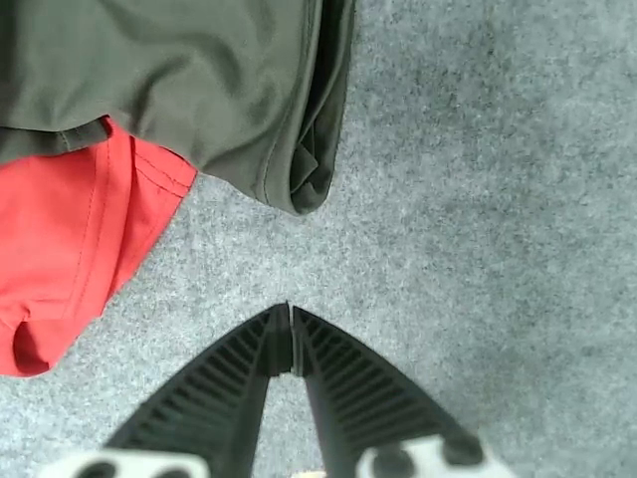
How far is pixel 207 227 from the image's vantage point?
9.10 inches

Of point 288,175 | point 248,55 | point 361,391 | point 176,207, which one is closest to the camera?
point 361,391

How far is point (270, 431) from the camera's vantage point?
0.256 meters

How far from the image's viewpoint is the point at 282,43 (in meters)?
0.200

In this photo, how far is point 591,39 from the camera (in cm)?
20.9

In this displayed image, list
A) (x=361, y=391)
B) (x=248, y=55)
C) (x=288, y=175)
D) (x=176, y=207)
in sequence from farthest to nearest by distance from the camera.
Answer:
(x=176, y=207) → (x=248, y=55) → (x=288, y=175) → (x=361, y=391)

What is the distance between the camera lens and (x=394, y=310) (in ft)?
0.789

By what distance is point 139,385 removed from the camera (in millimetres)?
252

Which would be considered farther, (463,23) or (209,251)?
(209,251)

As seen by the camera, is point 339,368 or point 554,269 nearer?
point 339,368

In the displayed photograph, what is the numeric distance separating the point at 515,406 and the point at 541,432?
24 millimetres

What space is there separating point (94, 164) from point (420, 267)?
16.8 centimetres

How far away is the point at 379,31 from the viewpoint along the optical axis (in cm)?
20.9

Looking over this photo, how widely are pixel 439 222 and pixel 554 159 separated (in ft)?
0.207

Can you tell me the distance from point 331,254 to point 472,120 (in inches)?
3.74

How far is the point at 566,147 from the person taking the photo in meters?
0.221

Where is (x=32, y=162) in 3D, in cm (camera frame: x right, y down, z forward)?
(-12.1, -3.3, 19.1)

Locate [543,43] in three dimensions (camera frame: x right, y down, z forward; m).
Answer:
(0.106, -0.091, 0.210)

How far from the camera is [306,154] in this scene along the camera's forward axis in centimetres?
19.8

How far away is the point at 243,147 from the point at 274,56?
0.043 metres

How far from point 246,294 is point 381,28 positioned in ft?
0.482

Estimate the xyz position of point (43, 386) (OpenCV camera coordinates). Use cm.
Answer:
(-15.4, 8.3, 25.3)
